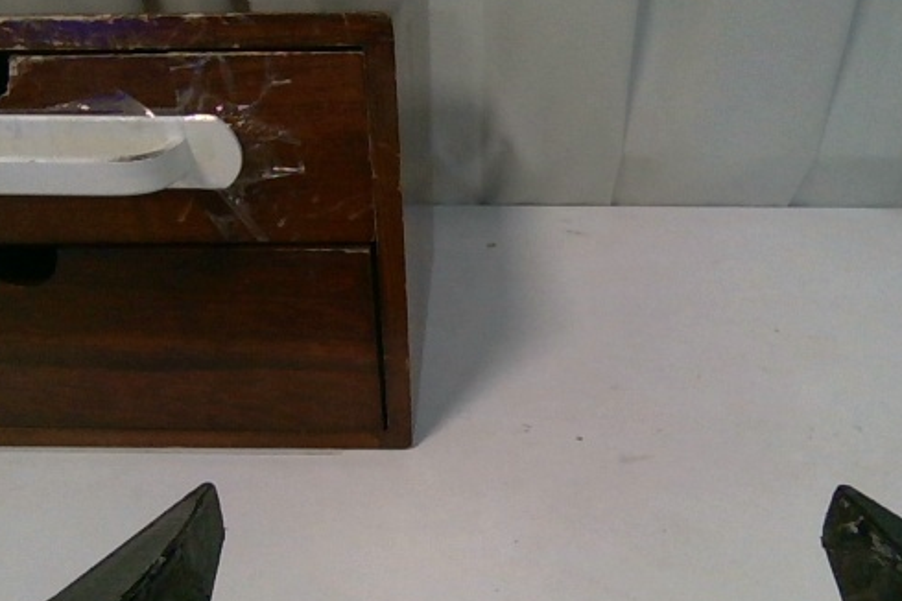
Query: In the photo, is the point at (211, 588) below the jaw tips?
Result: Yes.
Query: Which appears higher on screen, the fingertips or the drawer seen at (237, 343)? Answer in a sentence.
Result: In the photo, the drawer seen at (237, 343) appears higher than the fingertips.
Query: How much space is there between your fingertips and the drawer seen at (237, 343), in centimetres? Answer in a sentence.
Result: I estimate 27 centimeters.
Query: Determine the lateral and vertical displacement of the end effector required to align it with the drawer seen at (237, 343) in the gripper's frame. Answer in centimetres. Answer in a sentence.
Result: The gripper should go 11 centimeters to the left and 11 centimeters down.
